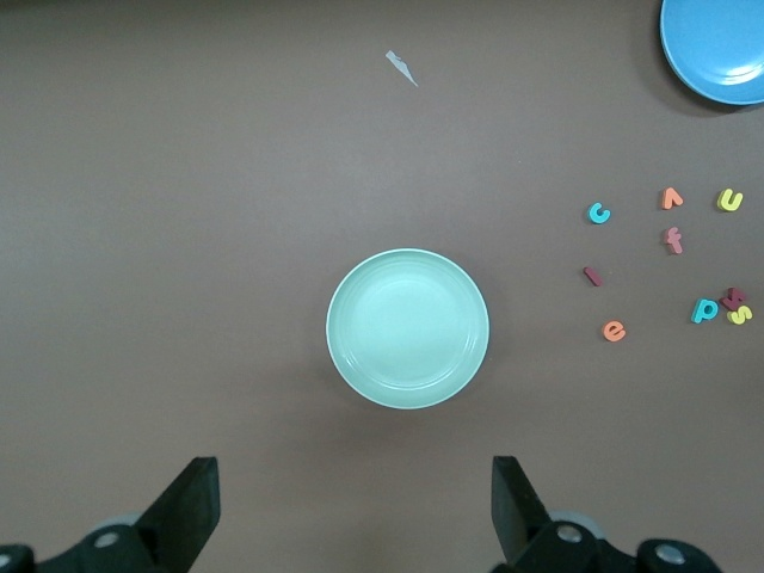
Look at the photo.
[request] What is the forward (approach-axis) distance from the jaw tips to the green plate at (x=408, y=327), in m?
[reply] The green plate at (x=408, y=327) is 0.417 meters ahead.
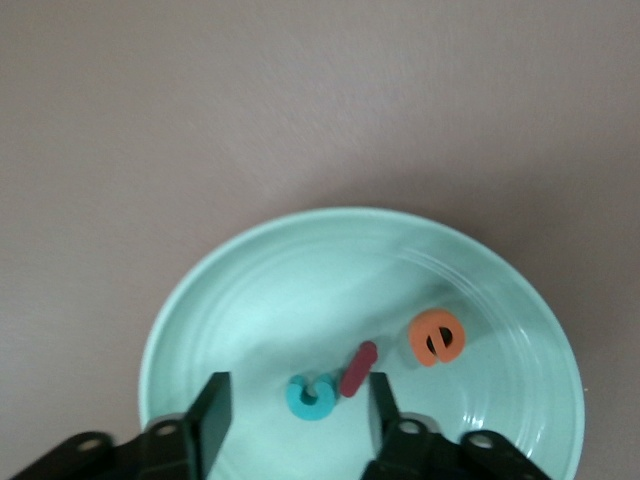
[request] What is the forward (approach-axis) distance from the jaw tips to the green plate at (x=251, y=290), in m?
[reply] The green plate at (x=251, y=290) is 0.022 meters ahead.
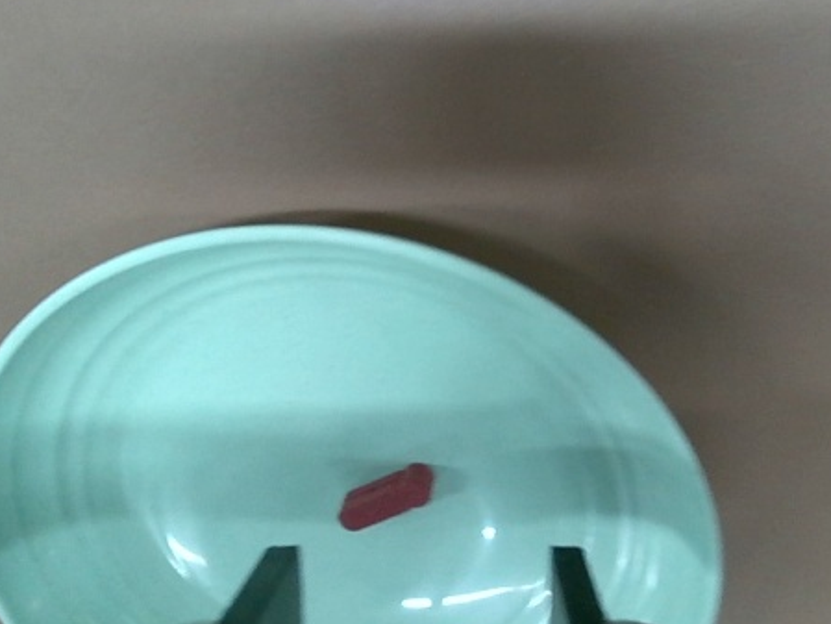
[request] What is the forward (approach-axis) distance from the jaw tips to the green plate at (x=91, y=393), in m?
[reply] The green plate at (x=91, y=393) is 0.023 meters ahead.
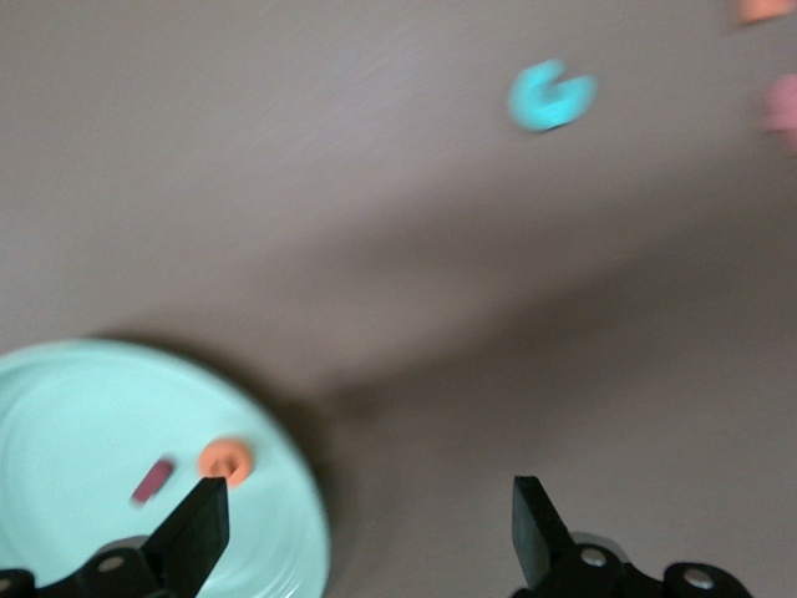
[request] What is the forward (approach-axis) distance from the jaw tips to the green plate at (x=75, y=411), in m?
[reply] The green plate at (x=75, y=411) is 0.071 meters ahead.
